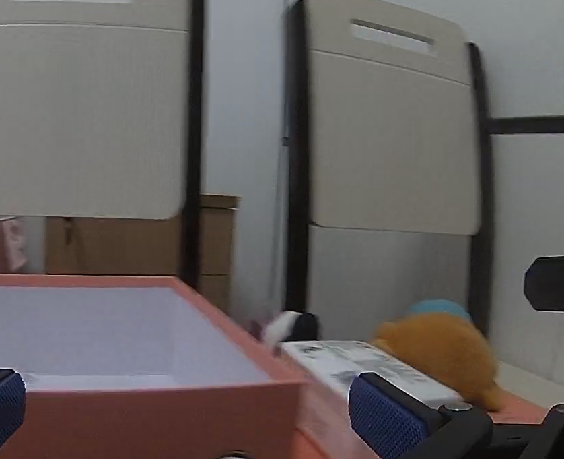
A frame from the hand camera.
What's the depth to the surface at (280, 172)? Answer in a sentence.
It's roughly 158.2 centimeters from the lens.

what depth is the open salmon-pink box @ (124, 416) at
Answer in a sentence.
The open salmon-pink box @ (124, 416) sits about 21.8 centimeters away.

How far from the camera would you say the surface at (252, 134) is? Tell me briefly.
About 153.3 centimeters from the camera.

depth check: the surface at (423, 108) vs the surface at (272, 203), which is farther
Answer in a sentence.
I'd go with the surface at (272, 203).

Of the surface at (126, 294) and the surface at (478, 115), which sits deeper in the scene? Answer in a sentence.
I'd go with the surface at (478, 115).

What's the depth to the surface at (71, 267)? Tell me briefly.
Roughly 93.3 centimeters.

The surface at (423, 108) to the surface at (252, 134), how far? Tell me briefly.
Looks like 88.1 centimeters.

